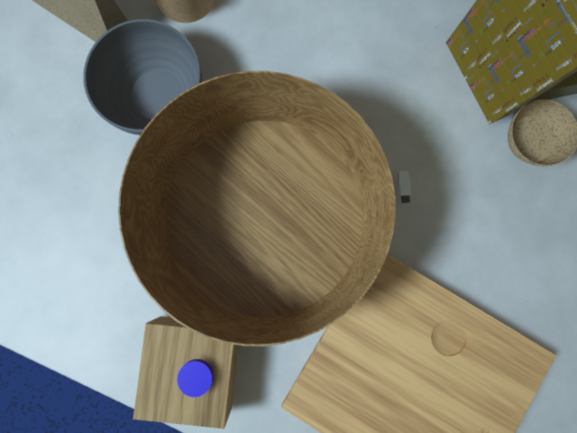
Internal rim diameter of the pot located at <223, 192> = 206 millimeters
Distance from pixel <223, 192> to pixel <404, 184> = 178 millimeters
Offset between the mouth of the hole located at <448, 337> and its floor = 4 millimeters
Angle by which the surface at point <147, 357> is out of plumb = 90°
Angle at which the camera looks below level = 85°
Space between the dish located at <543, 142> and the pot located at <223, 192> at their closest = 144 millimeters
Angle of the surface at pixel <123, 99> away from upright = 51°
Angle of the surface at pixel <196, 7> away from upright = 2°
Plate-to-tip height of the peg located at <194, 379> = 9 millimeters
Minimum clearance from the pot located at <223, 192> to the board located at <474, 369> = 9 millimeters
